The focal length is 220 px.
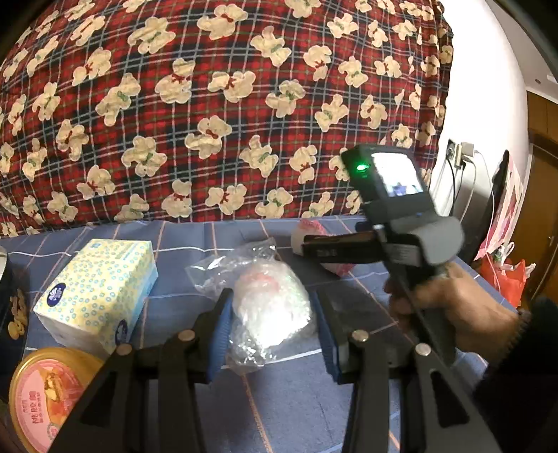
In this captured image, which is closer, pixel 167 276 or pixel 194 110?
pixel 167 276

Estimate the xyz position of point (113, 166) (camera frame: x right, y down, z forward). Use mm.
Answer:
(-270, -105, 270)

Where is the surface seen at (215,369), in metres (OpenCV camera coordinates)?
(-0.023, 0.052, 0.065)

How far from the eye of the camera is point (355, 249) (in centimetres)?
17.4

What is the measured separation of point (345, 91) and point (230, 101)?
0.235 metres

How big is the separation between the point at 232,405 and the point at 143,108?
38.3 centimetres

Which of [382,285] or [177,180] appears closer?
[382,285]

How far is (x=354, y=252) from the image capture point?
17.5cm

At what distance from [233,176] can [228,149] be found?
5.4 cm

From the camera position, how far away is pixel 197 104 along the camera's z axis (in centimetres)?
28.4

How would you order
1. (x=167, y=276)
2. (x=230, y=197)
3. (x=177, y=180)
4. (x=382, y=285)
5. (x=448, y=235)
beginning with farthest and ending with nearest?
(x=230, y=197), (x=177, y=180), (x=382, y=285), (x=167, y=276), (x=448, y=235)

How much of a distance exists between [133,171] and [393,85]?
1.840 feet

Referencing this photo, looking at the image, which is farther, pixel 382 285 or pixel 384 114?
pixel 384 114

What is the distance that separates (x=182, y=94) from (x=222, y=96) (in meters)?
0.065

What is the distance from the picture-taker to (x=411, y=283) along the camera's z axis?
0.134 m

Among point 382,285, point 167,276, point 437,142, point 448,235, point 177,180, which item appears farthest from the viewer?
point 437,142

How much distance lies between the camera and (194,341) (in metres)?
0.067

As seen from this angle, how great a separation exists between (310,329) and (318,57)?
1.410 ft

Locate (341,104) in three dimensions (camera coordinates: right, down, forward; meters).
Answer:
(0.127, -0.250, 0.379)

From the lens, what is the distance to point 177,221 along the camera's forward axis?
381 millimetres

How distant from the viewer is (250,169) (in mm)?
384

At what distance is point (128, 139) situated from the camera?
0.262m

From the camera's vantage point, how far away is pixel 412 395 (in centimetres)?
4.4
